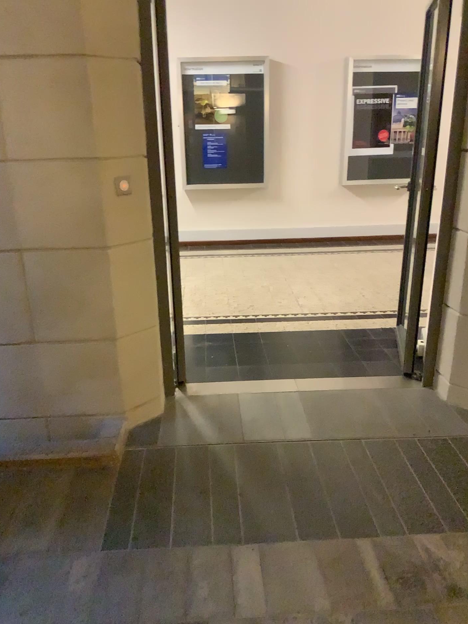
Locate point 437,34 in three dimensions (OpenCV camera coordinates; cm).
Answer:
(99, -135, 255)

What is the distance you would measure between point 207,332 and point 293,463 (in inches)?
65.9

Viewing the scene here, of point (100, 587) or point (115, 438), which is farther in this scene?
point (115, 438)

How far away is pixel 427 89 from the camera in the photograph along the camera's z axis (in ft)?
8.67

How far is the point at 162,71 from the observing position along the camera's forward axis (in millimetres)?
2522

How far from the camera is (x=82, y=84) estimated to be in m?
2.12

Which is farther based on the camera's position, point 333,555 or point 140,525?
point 140,525

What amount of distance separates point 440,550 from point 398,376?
1388mm

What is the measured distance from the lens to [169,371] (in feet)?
9.76

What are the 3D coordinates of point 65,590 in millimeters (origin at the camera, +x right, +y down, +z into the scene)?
(-553, 913, 1744)

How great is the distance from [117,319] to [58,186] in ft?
2.16

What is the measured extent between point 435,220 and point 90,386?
1.96 metres

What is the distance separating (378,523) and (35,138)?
2.05 metres

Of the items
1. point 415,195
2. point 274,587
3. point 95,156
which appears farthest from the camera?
point 415,195

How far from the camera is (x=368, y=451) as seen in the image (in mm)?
2447

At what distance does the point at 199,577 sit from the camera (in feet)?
5.86

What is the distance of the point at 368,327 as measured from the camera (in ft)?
13.1

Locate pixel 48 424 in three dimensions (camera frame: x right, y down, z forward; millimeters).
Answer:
(-912, 550, 2598)

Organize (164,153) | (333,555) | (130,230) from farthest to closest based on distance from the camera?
(164,153) → (130,230) → (333,555)

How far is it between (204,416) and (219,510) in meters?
0.72

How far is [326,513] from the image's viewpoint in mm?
2070

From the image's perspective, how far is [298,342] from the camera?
374 cm

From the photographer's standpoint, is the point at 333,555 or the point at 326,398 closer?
the point at 333,555
